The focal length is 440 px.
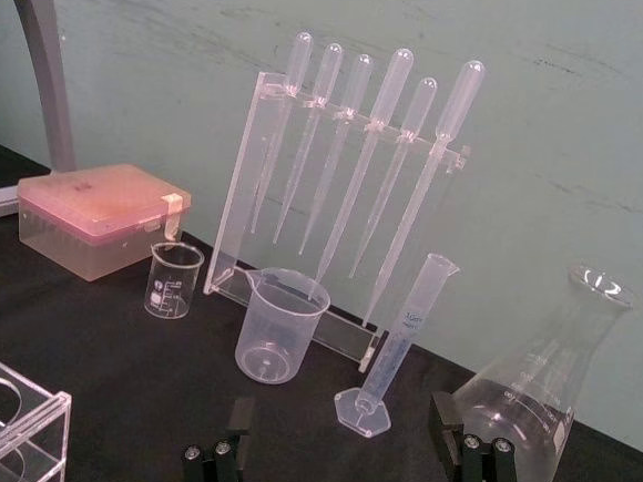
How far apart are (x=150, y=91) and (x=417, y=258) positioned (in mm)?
510

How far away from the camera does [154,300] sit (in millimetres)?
327

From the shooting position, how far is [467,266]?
2.081ft

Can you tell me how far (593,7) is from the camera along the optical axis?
1.637ft

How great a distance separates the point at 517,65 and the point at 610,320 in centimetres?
39.5

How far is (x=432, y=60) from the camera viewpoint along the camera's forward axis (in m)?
0.57

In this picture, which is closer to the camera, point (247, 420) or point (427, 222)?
point (247, 420)

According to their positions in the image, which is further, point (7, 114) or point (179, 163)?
point (7, 114)

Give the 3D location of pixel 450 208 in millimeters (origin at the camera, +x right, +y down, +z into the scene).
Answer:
(182, -45, 620)

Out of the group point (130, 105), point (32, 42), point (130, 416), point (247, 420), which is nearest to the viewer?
point (247, 420)

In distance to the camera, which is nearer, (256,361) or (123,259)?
(256,361)

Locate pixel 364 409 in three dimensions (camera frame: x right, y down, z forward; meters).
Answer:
(0.031, 0.122, 0.311)

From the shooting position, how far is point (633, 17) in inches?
19.32

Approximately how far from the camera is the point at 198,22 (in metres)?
0.66

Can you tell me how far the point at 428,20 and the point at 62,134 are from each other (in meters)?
0.44

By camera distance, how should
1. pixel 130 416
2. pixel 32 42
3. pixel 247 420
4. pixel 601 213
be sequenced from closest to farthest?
pixel 247 420 → pixel 130 416 → pixel 32 42 → pixel 601 213

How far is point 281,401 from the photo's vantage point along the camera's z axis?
298 millimetres

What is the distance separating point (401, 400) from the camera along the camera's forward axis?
13.34 inches

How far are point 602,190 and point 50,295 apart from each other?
0.61 meters

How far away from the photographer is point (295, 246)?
696mm

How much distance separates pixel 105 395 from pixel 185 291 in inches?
3.70

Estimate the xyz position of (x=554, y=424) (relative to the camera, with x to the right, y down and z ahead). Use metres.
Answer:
(0.155, 0.122, 0.284)

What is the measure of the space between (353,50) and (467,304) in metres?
0.40
